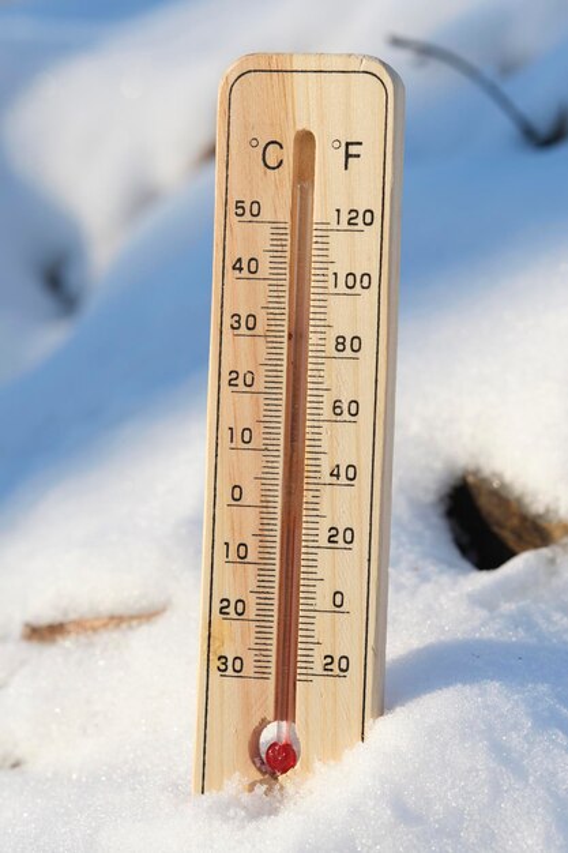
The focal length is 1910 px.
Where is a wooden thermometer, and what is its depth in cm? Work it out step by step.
Location: (298, 413)
Endpoints: (282, 773), (315, 59)
Size in the image = √((315 - 282)² + (773 - 59)²) = 715 px
Physical size ≈ 18.1 cm
Distance = focal length × physical size / size in the image = 1910 × 18.1 / 715 = 48.4 cm
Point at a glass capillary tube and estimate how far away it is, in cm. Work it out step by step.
Location: (296, 431)
Endpoints: (285, 741), (307, 131)
Size in the image = √((307 - 285)² + (741 - 131)²) = 610 px
Physical size ≈ 15.5 cm
Distance = focal length × physical size / size in the image = 1910 × 15.5 / 610 = 48.5 cm
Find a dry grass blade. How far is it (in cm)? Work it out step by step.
Location: (85, 626)
Endpoints: (22, 635), (161, 615)
Size in the image = √((161 - 22)² + (635 - 615)²) = 140 px
Physical size ≈ 4.3 cm
Distance = focal length × physical size / size in the image = 1910 × 4.3 / 140 = 58.7 cm
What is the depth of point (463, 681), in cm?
48.4
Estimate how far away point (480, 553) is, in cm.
60.1
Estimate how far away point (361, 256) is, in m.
0.481
